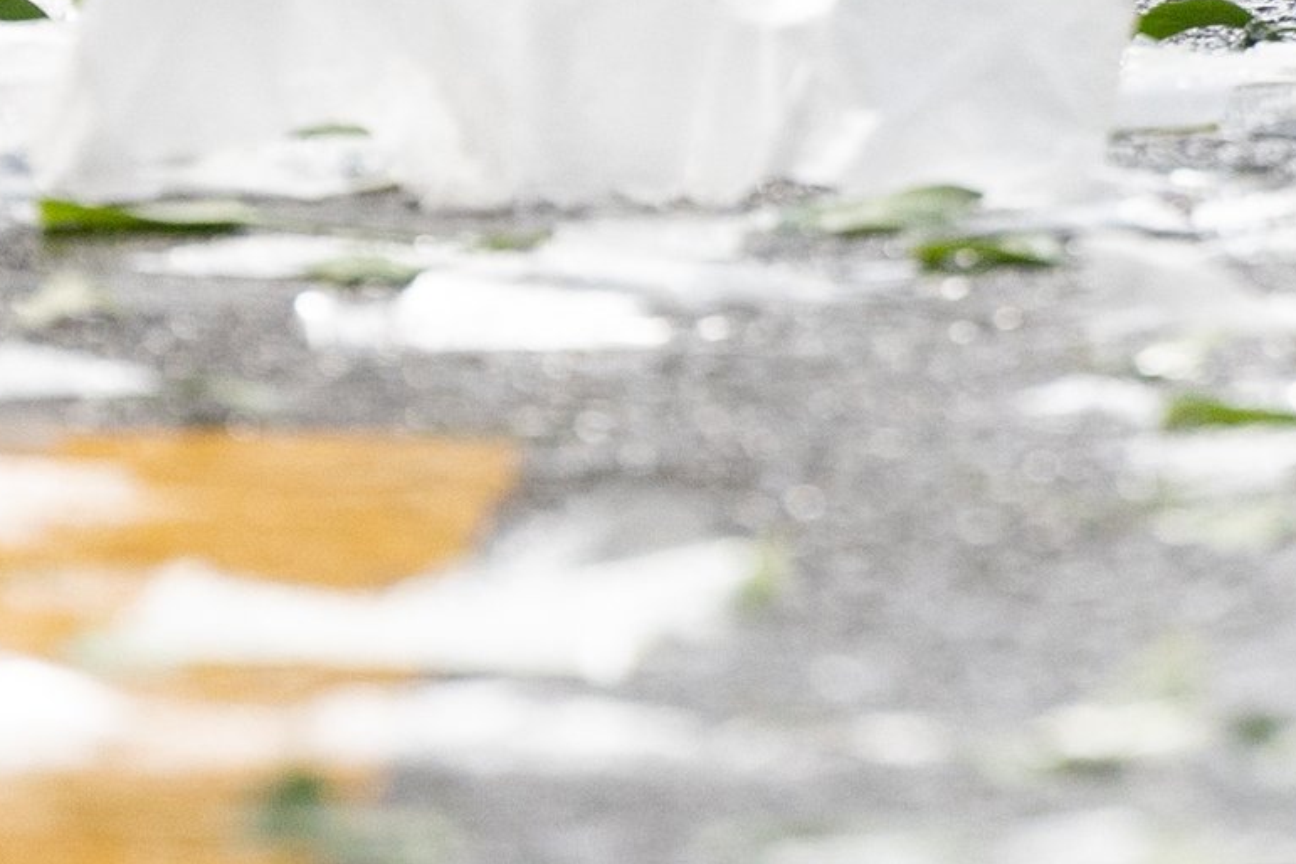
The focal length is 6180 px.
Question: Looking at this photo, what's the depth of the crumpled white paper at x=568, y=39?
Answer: 125.7 centimetres

